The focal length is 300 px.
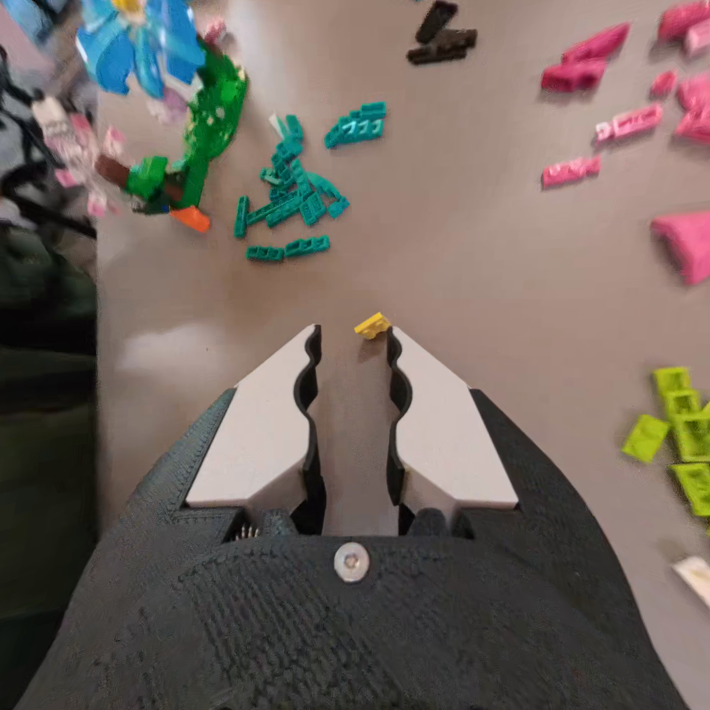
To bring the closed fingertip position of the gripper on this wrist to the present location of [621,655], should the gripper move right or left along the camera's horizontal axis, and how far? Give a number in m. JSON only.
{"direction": "right", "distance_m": 0.039}

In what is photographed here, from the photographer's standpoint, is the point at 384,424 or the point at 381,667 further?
the point at 384,424

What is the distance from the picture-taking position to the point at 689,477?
10.5 cm

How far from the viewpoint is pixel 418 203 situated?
17.1cm

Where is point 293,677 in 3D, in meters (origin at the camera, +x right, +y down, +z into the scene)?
(-0.008, 0.042, 0.039)

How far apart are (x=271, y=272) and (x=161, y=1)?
7.08 inches

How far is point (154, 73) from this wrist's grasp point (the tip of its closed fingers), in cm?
24.2

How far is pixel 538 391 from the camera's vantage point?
0.430 feet

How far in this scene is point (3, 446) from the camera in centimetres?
21.5

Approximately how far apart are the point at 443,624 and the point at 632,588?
0.389 feet

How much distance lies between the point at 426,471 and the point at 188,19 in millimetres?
295

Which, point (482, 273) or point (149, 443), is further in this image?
point (149, 443)

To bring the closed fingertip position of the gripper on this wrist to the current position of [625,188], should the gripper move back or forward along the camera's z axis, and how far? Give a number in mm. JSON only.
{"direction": "back", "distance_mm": 23}

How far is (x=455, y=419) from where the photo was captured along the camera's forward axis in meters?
0.083

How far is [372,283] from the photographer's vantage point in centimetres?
17.4

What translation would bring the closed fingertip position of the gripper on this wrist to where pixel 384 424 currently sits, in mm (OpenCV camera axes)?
(16, 50, 4)

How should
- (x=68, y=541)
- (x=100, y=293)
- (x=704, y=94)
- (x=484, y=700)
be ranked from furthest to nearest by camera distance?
(x=100, y=293)
(x=68, y=541)
(x=704, y=94)
(x=484, y=700)

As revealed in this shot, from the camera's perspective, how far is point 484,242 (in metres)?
0.152

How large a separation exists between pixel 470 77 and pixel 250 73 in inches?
7.72

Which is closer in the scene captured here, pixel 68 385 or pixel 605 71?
pixel 605 71

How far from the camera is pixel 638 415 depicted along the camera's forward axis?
0.380ft

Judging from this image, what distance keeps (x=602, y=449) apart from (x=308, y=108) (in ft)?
0.905

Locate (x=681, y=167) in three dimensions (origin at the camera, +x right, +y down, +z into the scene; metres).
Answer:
(0.135, -0.078, 0.123)

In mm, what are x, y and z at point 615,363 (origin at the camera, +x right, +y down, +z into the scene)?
(106, 4, 122)

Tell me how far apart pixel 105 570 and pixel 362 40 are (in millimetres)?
307

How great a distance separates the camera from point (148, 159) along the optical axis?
200 millimetres

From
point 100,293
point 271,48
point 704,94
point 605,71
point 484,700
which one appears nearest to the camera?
point 484,700
